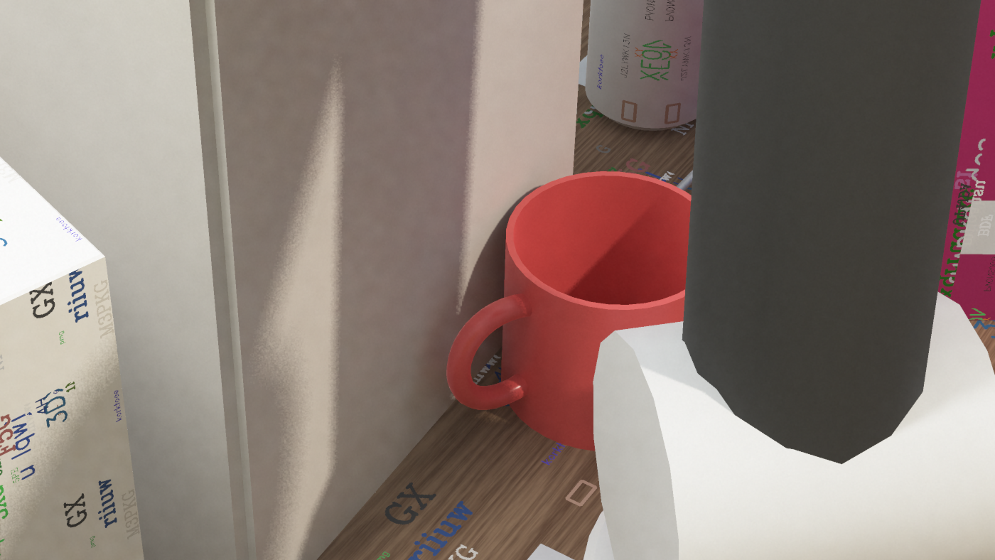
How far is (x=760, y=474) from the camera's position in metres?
0.682

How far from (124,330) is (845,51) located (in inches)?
10.73

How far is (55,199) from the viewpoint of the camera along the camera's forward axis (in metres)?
0.699

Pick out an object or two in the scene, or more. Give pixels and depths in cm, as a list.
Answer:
- mug [585,260]: 91.7 cm

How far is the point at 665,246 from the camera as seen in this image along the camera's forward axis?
0.901 meters

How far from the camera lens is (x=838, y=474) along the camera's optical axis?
0.687 meters

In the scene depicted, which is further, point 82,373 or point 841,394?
point 841,394

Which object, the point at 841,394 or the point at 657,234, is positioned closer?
the point at 841,394

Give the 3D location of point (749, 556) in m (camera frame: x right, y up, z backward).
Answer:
(0.083, -0.091, -0.686)

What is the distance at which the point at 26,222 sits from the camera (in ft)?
1.754

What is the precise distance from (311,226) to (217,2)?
4.85 inches

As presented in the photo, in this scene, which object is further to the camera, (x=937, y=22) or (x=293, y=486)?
(x=293, y=486)

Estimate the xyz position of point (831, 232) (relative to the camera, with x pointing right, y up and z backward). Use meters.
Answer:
(0.102, 0.014, -0.635)

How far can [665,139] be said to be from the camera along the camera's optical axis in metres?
1.040

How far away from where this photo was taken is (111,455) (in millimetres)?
568

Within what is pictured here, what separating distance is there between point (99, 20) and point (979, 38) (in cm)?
37.8

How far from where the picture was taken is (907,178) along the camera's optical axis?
0.629 m

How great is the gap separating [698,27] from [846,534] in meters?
0.376
